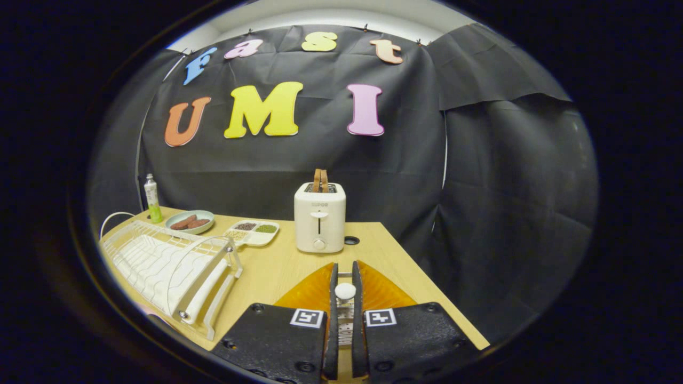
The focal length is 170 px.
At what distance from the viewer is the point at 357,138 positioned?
0.69 m

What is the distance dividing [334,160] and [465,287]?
894 millimetres

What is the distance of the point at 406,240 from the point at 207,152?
109.7 cm

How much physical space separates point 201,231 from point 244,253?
0.22 meters

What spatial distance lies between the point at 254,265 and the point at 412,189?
2.386 ft

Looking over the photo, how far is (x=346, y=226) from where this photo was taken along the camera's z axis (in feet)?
1.89

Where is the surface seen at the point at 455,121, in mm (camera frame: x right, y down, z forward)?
(540, -426, 638)

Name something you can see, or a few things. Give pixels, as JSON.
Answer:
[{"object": "white-tipped metal spoon", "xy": [345, 291]}]

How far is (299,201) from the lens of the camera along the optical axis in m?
0.36

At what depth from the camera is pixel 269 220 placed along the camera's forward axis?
1.984ft

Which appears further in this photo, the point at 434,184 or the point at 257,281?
the point at 434,184

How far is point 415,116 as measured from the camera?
0.71 meters

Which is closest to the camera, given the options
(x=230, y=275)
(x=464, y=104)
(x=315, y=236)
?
(x=230, y=275)

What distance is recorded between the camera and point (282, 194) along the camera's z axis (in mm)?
677

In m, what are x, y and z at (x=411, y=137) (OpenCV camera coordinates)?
(0.306, -0.322, 0.730)

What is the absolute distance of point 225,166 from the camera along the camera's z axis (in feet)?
1.97

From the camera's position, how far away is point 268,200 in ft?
2.19

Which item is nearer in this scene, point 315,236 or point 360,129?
point 315,236
